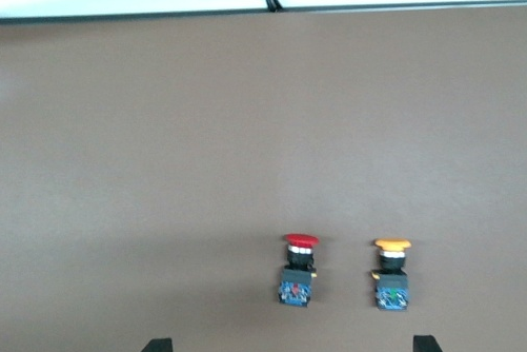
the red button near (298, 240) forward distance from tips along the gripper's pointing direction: 28.7 centimetres
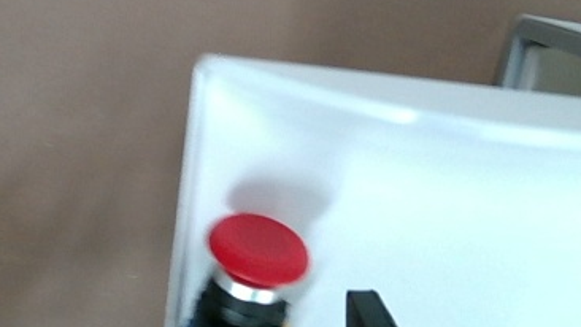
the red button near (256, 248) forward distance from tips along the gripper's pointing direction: 4.8 centimetres
